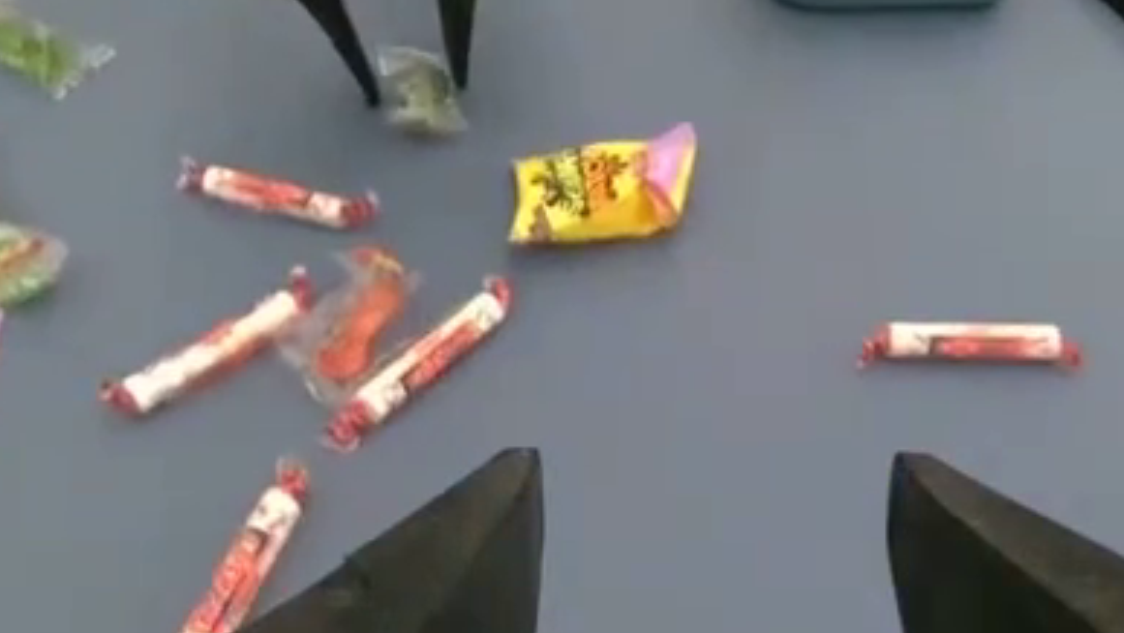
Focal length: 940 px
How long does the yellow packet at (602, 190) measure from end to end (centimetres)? 7.1
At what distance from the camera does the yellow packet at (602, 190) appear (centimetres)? 37.1
